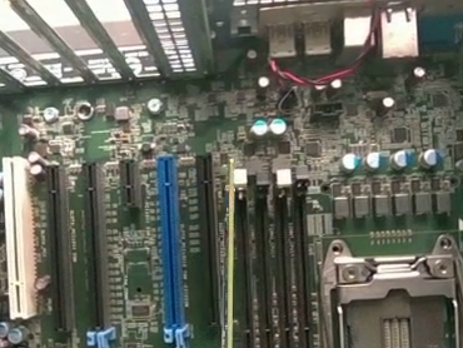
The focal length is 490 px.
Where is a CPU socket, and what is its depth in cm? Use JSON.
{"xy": [393, 328], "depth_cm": 25.6}
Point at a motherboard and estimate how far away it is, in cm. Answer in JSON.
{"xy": [401, 281], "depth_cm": 25.1}
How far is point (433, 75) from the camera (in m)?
0.258
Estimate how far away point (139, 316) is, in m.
0.267
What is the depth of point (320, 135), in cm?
26.2
